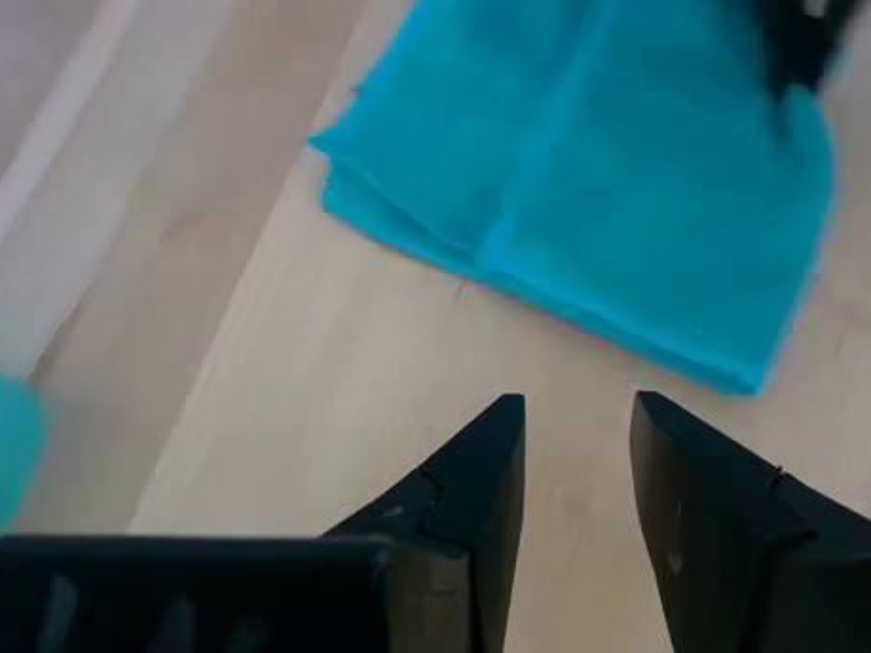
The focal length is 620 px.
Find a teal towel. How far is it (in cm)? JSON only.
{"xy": [572, 156], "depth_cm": 23.7}
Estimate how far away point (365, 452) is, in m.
0.208
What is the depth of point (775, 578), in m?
0.058
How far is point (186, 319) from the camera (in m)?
0.213
